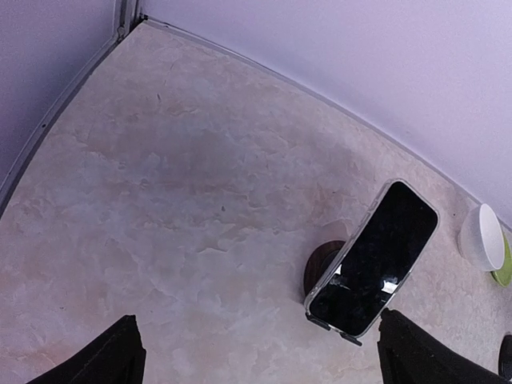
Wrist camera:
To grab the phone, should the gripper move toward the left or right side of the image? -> right
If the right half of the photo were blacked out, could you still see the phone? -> no
